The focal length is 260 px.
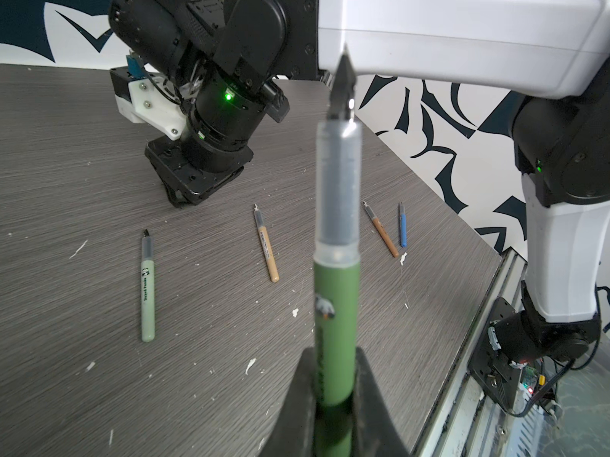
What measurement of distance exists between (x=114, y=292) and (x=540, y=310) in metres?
0.51

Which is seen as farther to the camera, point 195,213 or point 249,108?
point 195,213

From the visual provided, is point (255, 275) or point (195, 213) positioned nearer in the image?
point (255, 275)

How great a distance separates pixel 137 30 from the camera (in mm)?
199

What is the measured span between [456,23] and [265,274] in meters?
0.31

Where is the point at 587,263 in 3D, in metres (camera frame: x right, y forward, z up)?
(0.309, 0.250, -0.037)

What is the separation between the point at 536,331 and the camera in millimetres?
336

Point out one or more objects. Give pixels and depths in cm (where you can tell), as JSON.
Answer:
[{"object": "dark green pen", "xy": [337, 301]}, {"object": "pale green pen", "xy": [148, 292], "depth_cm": 28.3}]

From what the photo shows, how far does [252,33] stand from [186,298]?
253 mm

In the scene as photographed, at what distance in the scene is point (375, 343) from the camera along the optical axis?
34.3cm

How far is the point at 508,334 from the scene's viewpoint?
37.5 centimetres

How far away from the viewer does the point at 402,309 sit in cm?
39.0

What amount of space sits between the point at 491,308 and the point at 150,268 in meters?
0.55

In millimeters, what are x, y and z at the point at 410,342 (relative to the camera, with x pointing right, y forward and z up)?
(154, 361, -154)

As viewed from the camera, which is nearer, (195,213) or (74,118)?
(195,213)

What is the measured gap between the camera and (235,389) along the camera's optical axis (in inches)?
10.53

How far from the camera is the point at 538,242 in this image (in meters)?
0.26

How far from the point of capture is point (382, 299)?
389mm
